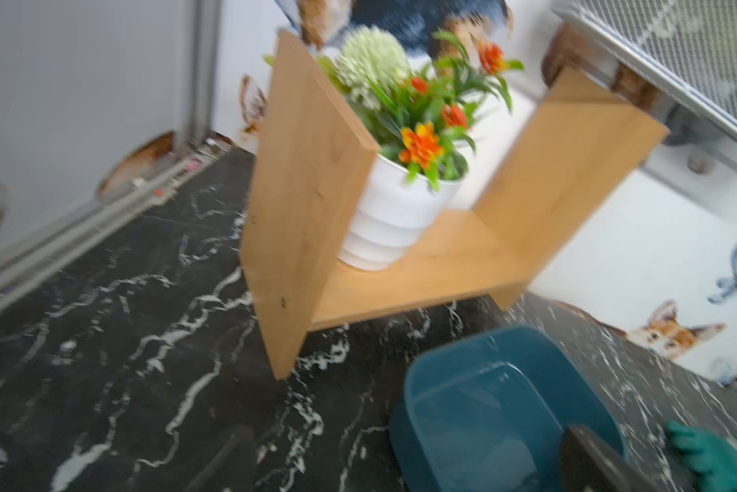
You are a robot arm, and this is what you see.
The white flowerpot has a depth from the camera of 0.258 m.
